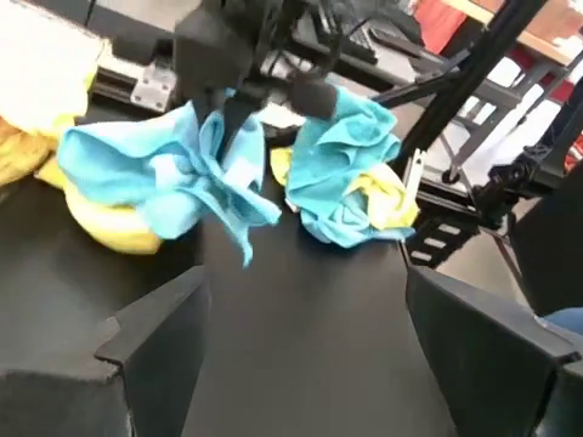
Give me the range from the camera to point x=403, y=318. Give it in millimeters.
524
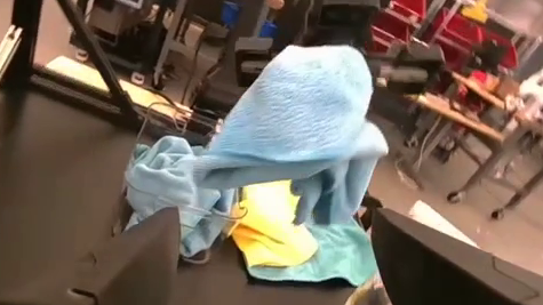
Give me the range from the camera to point x=223, y=102. Give it in millimeters.
727
